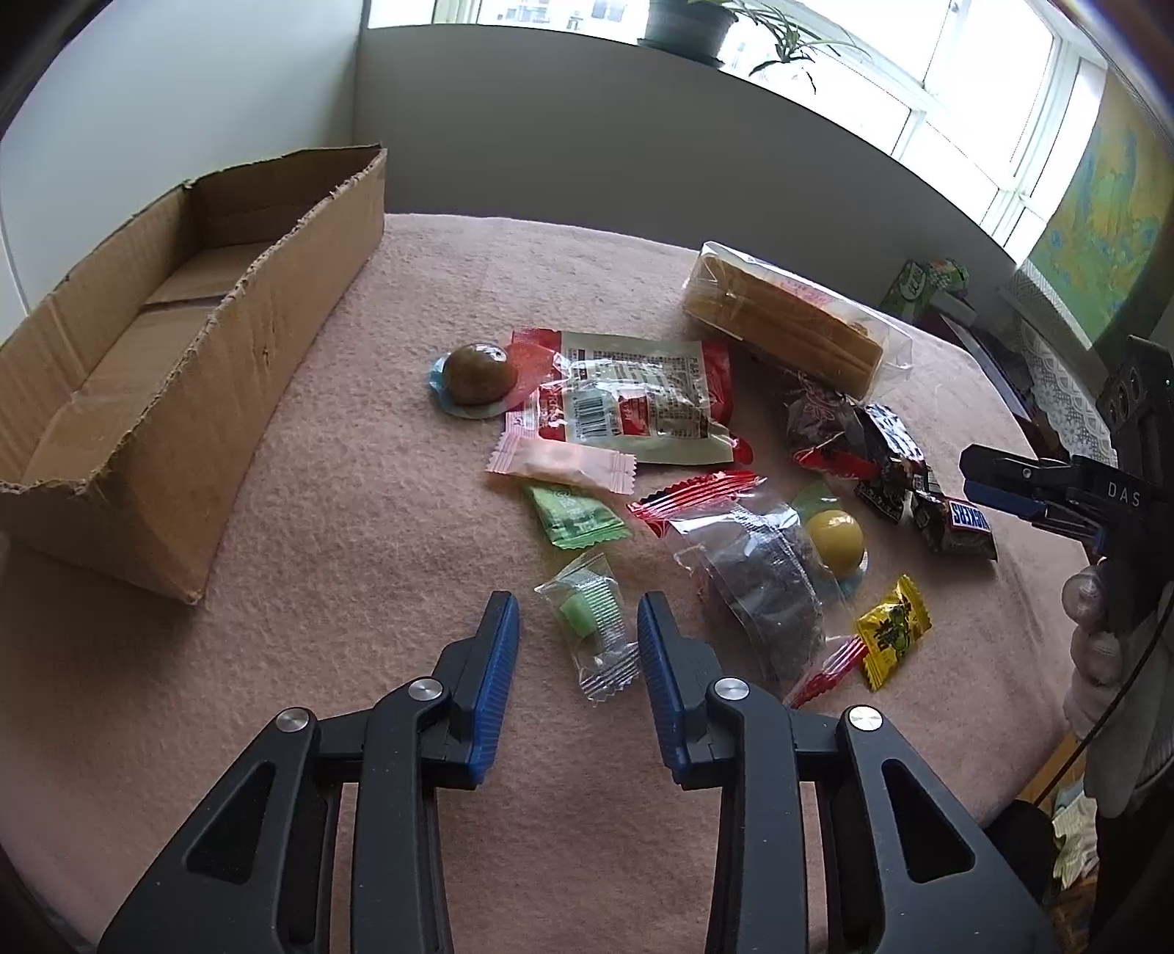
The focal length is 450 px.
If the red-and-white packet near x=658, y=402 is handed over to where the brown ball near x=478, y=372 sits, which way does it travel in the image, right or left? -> left
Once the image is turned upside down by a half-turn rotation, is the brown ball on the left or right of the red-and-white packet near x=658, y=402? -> right
